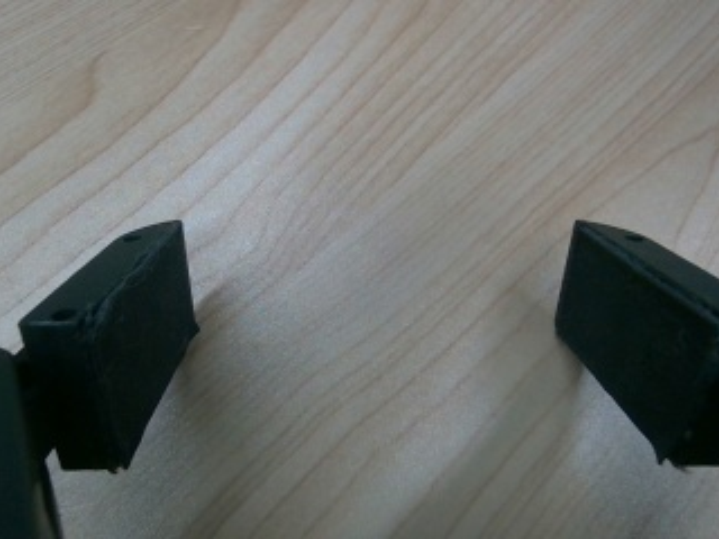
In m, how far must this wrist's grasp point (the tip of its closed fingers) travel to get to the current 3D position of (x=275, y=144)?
0.038

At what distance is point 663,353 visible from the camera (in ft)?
0.234

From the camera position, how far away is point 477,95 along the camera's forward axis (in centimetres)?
13.1

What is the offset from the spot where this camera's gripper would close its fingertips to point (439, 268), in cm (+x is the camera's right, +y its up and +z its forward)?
(1.6, -0.4, 0.2)

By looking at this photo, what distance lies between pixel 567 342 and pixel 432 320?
0.091 feet

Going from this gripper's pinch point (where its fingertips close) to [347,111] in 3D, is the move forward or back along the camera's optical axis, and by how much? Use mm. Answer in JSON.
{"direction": "forward", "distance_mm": 19}

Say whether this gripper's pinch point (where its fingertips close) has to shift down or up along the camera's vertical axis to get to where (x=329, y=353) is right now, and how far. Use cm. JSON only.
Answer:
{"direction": "down", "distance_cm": 2.2}

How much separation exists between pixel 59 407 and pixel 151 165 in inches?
2.84

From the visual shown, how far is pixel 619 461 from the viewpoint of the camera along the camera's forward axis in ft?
0.314

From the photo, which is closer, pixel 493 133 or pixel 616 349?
pixel 616 349

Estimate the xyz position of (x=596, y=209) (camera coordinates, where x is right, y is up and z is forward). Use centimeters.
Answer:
(5.7, 1.4, 11.8)

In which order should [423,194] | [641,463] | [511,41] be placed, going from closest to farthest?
1. [641,463]
2. [423,194]
3. [511,41]

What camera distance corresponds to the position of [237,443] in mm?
94

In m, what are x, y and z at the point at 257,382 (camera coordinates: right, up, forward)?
(-0.021, -0.023, 0.099)

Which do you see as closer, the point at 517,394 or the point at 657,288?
the point at 657,288

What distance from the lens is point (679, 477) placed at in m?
0.095

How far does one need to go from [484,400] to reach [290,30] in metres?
0.111

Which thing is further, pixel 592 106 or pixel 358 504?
pixel 592 106

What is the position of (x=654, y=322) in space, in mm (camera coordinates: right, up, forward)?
(43, -8, 73)

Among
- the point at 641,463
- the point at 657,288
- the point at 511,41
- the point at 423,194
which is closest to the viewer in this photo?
the point at 657,288

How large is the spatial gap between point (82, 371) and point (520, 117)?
0.115m

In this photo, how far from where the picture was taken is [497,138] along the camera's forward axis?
0.411 ft

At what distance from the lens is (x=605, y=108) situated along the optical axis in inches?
5.14

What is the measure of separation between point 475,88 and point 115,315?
10.7cm

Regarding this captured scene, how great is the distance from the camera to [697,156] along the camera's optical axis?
12.6 cm

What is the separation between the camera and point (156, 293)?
0.252 feet

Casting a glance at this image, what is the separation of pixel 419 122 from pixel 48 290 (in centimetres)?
9.6
